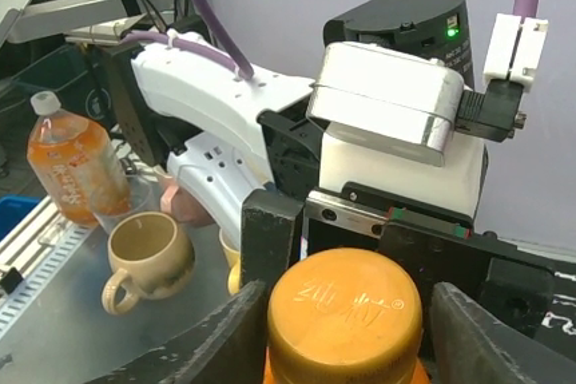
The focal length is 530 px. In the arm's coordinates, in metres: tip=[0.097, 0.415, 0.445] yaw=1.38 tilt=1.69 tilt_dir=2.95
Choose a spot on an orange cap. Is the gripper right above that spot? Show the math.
Orange cap: pixel (344, 308)
Going straight down, the gripper lands at: (345, 291)
Error right in the image ~ 0.000 m
Error up in the image ~ -0.015 m
Image right, in the arm's axes = (cos(yaw), sin(yaw)) = (cos(1.38), sin(1.38)) = (0.190, 0.982)
Image up, in the arm's axes = (-sin(yaw), cos(yaw)) = (-0.982, 0.190)
Move = error right * image right + error up * image up = 0.000 * (0.190, 0.982) + (-0.015) * (-0.982, 0.190) = (0.015, -0.003) m
Goal = tip + move = (0.097, 0.415) + (0.015, -0.003) = (0.112, 0.412) m
Length of the move = sqrt(0.015**2 + (-0.003)**2) = 0.015 m
Lined up (within 0.02 m)? 0.015 < 0.02, so yes
